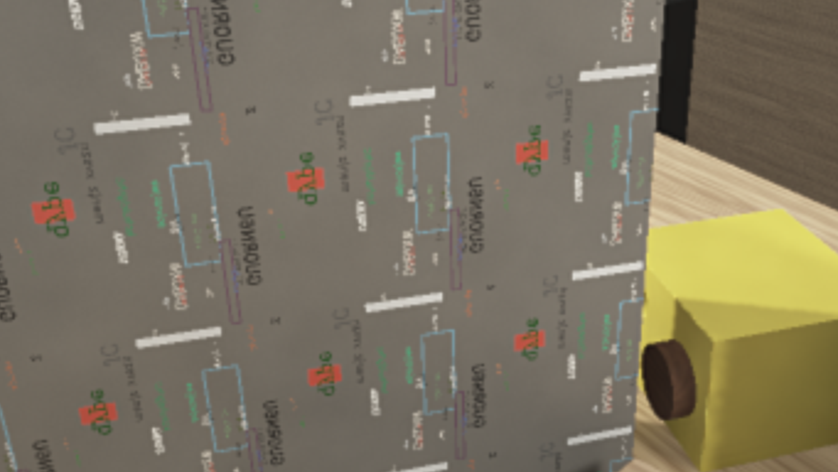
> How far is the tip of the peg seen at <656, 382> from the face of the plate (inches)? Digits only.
0.4
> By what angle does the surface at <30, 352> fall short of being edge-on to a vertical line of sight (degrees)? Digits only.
0
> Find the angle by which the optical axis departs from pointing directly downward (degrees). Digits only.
62
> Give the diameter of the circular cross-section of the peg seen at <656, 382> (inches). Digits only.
1.1
